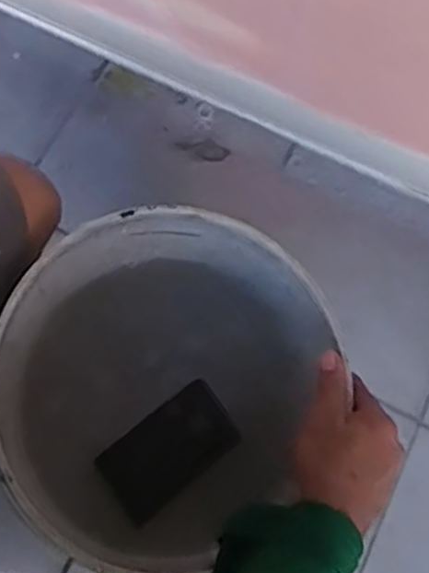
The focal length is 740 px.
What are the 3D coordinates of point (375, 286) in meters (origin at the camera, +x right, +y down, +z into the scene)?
(0.216, -0.001, 1.013)

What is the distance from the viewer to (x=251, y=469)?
68.1 cm

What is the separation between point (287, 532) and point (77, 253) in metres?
0.294

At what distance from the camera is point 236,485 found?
0.678 metres

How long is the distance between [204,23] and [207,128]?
463 mm

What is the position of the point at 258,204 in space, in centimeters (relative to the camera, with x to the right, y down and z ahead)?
(6.1, -11.5, 102.6)

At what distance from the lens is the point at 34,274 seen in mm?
625

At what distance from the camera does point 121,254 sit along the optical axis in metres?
0.716

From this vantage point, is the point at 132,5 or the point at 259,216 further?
the point at 259,216

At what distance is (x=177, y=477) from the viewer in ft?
2.233

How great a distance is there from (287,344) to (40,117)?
0.540 meters

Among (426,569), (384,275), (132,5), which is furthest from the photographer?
(384,275)

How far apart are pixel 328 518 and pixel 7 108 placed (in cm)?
74.7

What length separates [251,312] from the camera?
713 mm

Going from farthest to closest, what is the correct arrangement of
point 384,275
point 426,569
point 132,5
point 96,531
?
1. point 384,275
2. point 426,569
3. point 96,531
4. point 132,5

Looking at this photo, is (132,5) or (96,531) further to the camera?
(96,531)

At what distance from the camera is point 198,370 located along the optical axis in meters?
0.710

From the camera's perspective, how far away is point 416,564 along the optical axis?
89.4 cm

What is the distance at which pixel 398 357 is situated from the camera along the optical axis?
0.980 metres

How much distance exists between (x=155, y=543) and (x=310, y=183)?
547 millimetres

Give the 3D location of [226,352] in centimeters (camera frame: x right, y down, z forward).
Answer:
(1.0, 6.1, 71.1)

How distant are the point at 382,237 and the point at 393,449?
479 mm

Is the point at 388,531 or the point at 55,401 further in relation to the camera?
the point at 388,531
